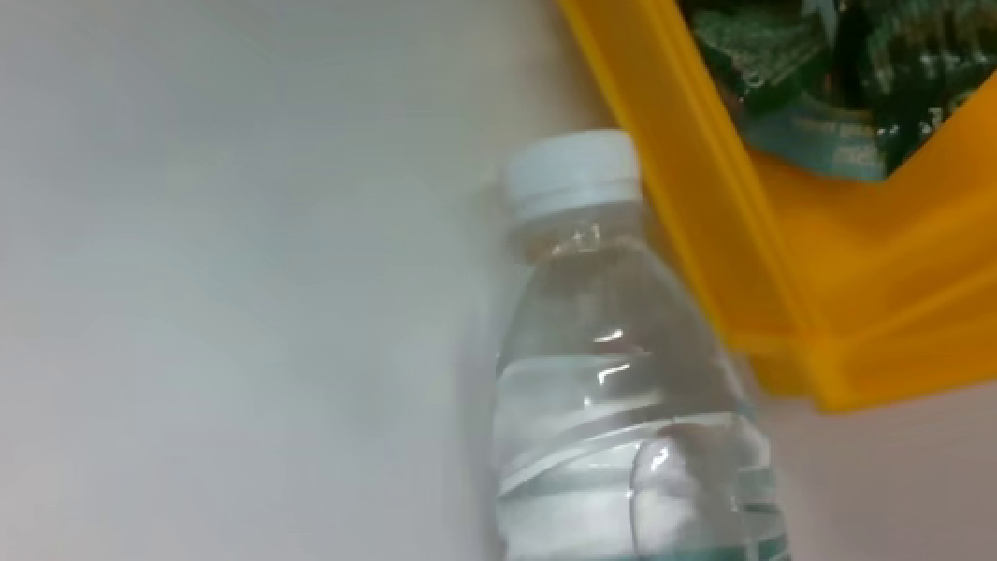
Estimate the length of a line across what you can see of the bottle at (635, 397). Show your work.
Real size ≈ 5.3 cm
Endpoints: (494, 425), (735, 379)
Apparent size = √((735 - 494)² + (425 - 379)²) = 245 px
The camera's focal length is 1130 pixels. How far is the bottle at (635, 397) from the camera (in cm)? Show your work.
Depth = focal length × real size / apparent size = 1130 × 5.3 / 245 = 24.4 cm
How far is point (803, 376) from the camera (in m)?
0.23
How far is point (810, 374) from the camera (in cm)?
23.0
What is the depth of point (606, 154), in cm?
25.2
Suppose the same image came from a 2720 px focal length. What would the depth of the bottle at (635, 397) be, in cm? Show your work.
Depth = focal length × real size / apparent size = 2720 × 5.3 / 245 = 58.8 cm
